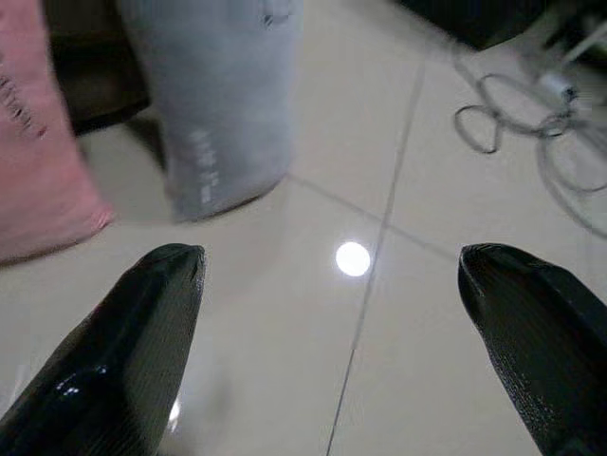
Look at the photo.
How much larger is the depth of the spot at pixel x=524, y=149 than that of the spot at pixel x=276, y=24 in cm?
58.6 cm
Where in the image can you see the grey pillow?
x=213, y=105
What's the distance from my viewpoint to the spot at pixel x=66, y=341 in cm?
6.2 cm
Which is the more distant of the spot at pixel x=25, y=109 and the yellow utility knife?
no yellow utility knife in view
